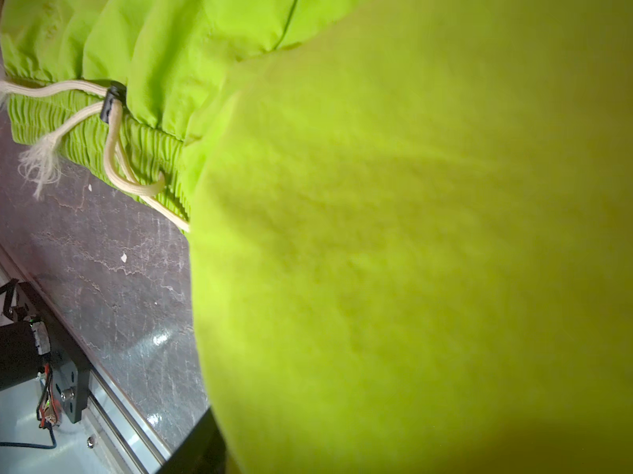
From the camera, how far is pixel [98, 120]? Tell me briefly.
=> The range from the camera to pixel [98, 120] is 17.2 cm.
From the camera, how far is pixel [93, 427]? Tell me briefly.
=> The range from the camera to pixel [93, 427] is 26.7 cm.
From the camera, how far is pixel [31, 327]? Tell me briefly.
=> The range from the camera to pixel [31, 327] is 29.0 cm.
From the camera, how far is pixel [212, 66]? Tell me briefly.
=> The range from the camera to pixel [212, 66] is 12.7 cm.
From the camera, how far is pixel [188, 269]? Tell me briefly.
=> The range from the camera to pixel [188, 269] is 17.6 cm.
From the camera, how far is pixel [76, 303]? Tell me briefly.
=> The range from the camera to pixel [76, 303] is 28.1 cm.
